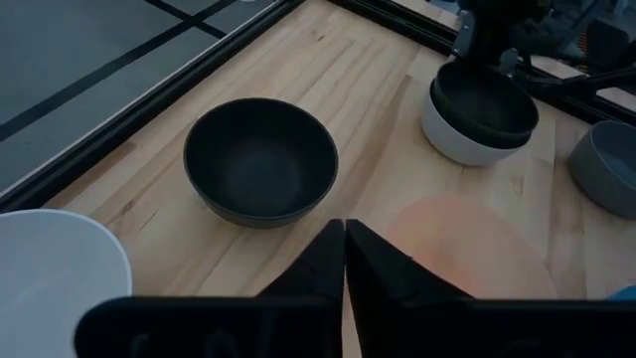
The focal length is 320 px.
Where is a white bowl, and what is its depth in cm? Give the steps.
Location: (473, 154)
Opposite edges: (425, 110), (496, 161)
Size in the image = √((496 - 425)² + (161 - 110)²) = 87 px
Physical size ≈ 12.2 cm
Depth = focal length × physical size / size in the image = 320 × 12.2 / 87 = 44.9 cm
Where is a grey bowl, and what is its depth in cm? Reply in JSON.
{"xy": [601, 163], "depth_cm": 45.9}
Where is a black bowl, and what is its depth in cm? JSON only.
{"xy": [261, 153], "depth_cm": 37.8}
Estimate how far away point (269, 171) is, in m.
0.374
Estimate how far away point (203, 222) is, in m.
0.341
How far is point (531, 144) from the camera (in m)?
0.537
